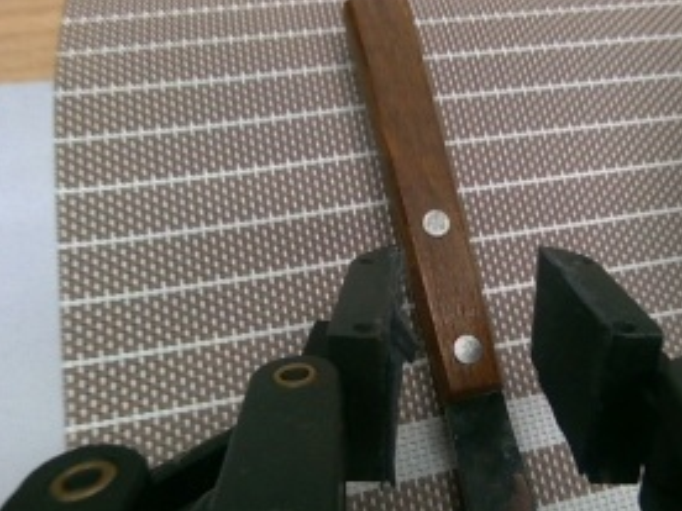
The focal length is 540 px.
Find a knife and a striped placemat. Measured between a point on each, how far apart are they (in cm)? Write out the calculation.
Knife: at (431, 228), depth ≈ 11.7 cm
Striped placemat: at (621, 92), depth ≈ 14.5 cm
Difference across the image ≈ 6.6 cm
Depth difference = 14.5 − 11.7 = 2.8 cm
Total distance = √(difference across the image² + depth difference²) = √(6.6² + 2.8²) = 7.2 cm
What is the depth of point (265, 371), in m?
0.070
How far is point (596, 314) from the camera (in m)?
0.077
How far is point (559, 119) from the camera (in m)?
0.140
